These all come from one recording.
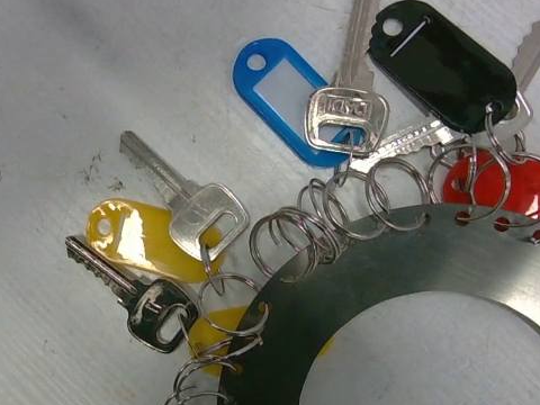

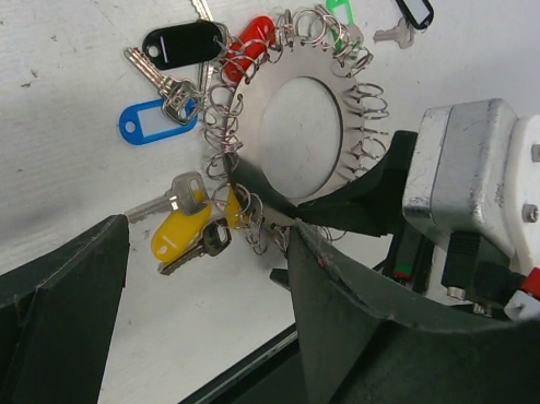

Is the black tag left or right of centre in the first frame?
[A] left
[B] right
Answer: [B]
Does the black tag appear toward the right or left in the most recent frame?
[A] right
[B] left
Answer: [B]
